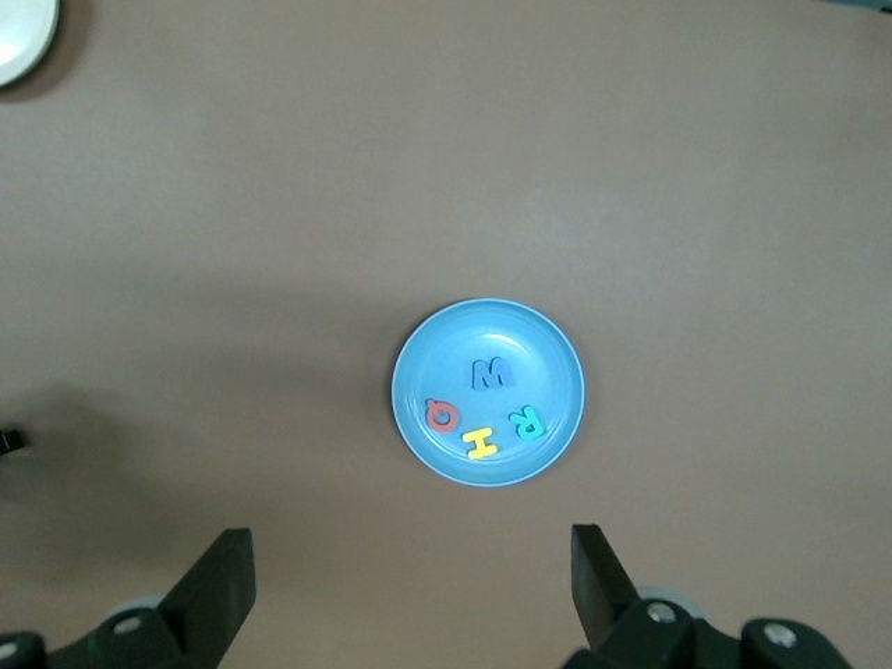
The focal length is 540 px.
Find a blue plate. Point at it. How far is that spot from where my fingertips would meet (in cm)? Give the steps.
Where the fingertips would meet: pixel (413, 533), depth: about 16.4 cm
Blue plate: pixel (488, 375), depth: about 56.7 cm
Ahead = object depth - fingertip depth = 56.7 - 16.4 = 40.3 cm
Right of the fingertips: about 5.2 cm
Down from the fingertips: about -1.9 cm
Distance = sqrt(ahead^2 + right^2 + down^2) = sqrt(40.3^2 + 5.2^2 + (-1.9)^2) = 40.7 cm
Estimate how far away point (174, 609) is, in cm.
11.2
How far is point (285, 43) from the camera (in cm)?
54.0
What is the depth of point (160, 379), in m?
0.583
